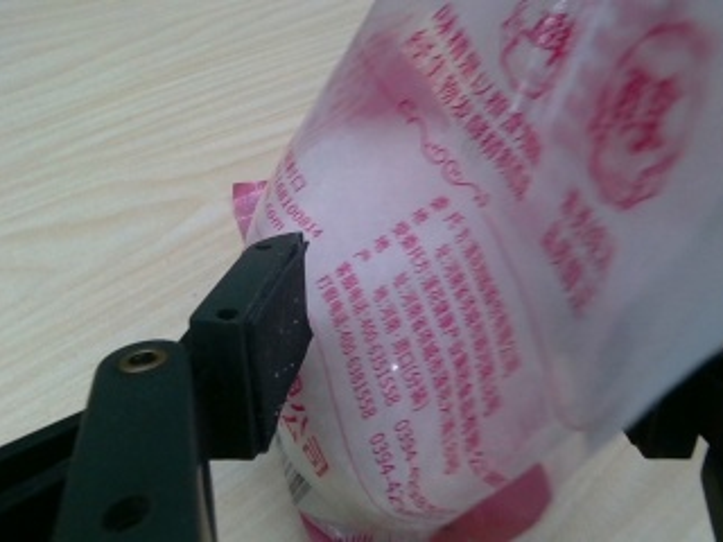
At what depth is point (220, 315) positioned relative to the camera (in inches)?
2.99

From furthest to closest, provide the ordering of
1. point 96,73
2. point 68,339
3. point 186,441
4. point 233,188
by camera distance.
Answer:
point 96,73 > point 233,188 > point 68,339 > point 186,441

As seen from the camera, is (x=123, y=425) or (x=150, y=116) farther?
(x=150, y=116)

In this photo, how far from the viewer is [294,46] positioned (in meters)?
0.271

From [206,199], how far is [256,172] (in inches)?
0.95

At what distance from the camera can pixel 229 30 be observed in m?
0.278

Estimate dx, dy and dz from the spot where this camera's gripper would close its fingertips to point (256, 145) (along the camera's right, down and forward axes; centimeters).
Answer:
(-6.6, -5.8, 11.1)

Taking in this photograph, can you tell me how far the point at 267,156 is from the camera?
0.218 m

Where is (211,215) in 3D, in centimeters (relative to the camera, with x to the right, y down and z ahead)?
(-5.8, -2.2, 19.6)

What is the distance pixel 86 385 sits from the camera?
0.155m

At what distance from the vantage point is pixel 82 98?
0.772 feet

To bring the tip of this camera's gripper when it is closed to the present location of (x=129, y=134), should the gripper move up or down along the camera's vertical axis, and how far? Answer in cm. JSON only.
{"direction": "up", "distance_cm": 6.2}

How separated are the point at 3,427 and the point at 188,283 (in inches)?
2.55

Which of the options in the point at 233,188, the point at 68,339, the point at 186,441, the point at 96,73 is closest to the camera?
the point at 186,441

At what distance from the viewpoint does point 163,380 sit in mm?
69

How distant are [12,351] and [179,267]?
0.178ft

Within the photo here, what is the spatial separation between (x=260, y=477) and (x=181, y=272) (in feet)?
0.258

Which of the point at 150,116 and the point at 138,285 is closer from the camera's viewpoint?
the point at 138,285

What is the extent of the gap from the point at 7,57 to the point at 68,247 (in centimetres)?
13.3

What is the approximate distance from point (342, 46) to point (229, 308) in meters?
0.237

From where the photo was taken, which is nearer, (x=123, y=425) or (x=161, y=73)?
(x=123, y=425)

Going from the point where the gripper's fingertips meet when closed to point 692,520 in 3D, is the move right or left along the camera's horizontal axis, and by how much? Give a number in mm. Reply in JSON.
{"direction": "right", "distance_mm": 77}

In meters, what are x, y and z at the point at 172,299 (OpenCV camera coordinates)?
(-0.064, 0.010, 0.173)

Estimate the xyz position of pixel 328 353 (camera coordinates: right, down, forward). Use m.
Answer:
(-0.006, 0.016, 0.099)

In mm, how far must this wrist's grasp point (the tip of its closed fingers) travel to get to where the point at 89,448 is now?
75

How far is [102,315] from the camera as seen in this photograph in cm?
16.9

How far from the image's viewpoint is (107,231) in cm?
19.0
